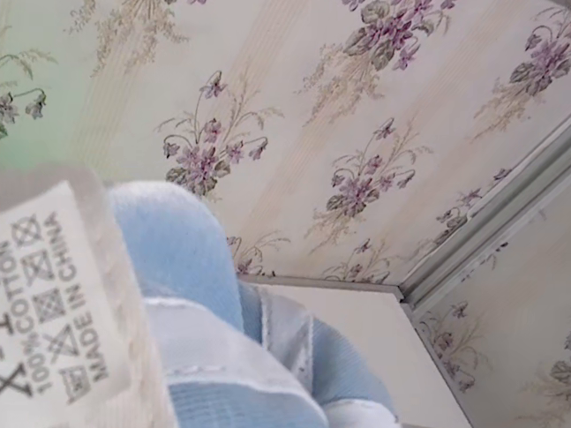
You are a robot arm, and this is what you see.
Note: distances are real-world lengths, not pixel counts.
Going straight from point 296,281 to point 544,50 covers 342 mm.
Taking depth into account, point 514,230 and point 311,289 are 277 mm apart.
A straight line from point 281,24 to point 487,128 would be 321 mm long.
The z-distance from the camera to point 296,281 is 813 mm.
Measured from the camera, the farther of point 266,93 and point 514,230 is point 514,230.
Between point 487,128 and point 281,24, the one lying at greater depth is point 487,128.
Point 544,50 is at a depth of 720 mm.
